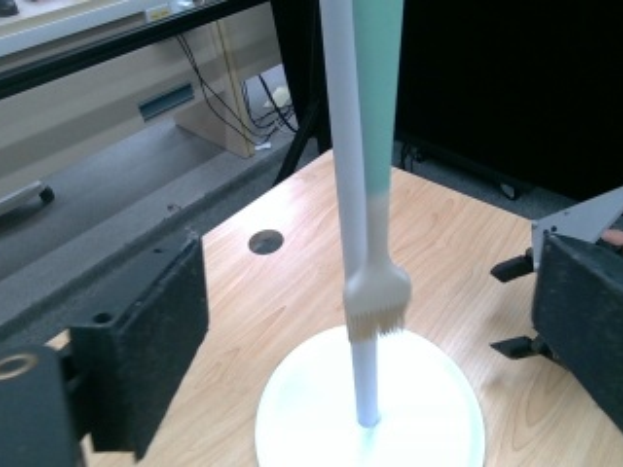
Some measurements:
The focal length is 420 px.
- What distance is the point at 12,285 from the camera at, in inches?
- about 56.4 inches
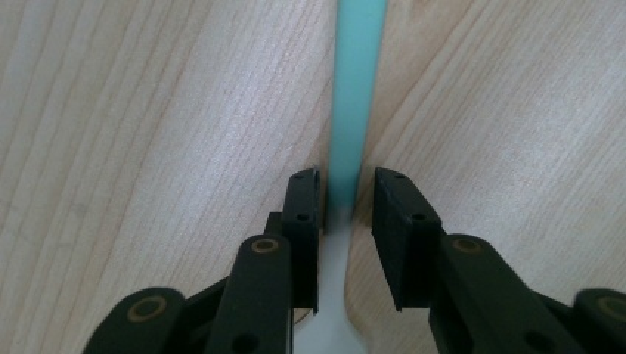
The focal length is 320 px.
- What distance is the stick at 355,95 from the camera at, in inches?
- about 4.0 inches
